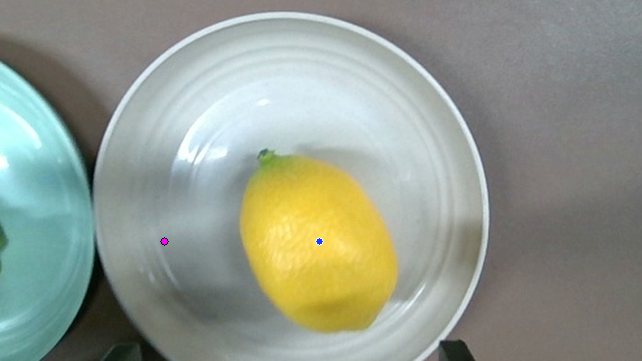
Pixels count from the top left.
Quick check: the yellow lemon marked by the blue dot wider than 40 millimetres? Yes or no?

yes

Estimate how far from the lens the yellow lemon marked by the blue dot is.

208 millimetres

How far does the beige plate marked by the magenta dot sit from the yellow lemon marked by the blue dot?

110 millimetres

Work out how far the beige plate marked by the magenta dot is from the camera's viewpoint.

276 millimetres

